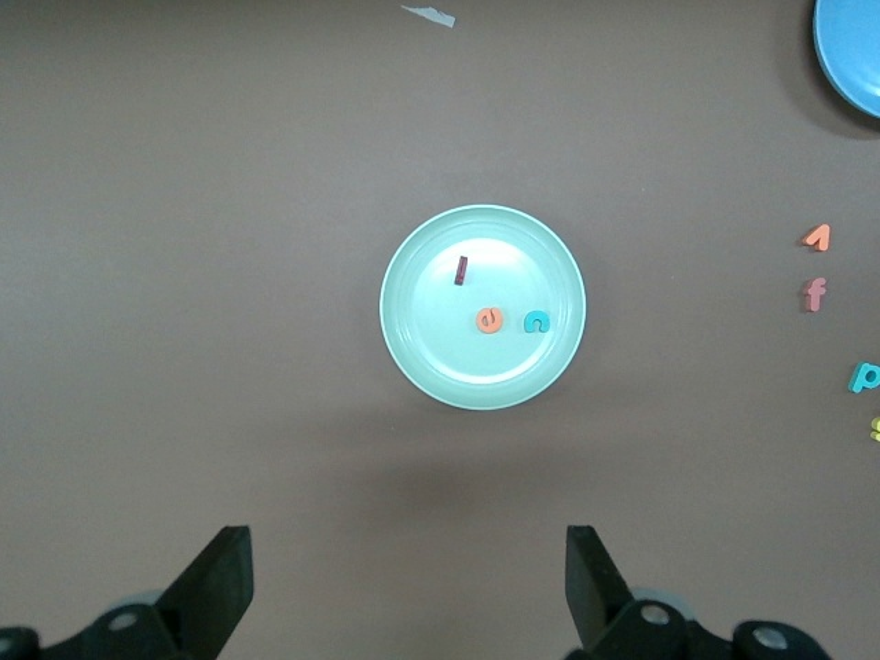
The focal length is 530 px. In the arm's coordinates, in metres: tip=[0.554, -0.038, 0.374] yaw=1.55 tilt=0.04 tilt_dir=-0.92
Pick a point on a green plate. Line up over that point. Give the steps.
Green plate: at (520, 271)
Where the gripper would land: (446, 355)
Gap right in the picture: about 0.073 m
Gap up in the picture: about 0.083 m
Picture right, in the arm's axes = (cos(yaw), sin(yaw)) = (cos(1.55), sin(1.55)) = (0.021, 1.000)
Picture up, in the arm's axes = (-sin(yaw), cos(yaw)) = (-1.000, 0.021)
Move = gap right * picture right + gap up * picture up = 0.073 * (0.021, 1.000) + 0.083 * (-1.000, 0.021) = (-0.081, 0.075) m
Goal = tip + move = (0.554, -0.038) + (-0.081, 0.075) = (0.473, 0.037) m
Distance to move = sqrt((-0.081)^2 + 0.075^2) = 0.110 m
Already lined up (within 0.02 m)? 0.110 >= 0.02, so no
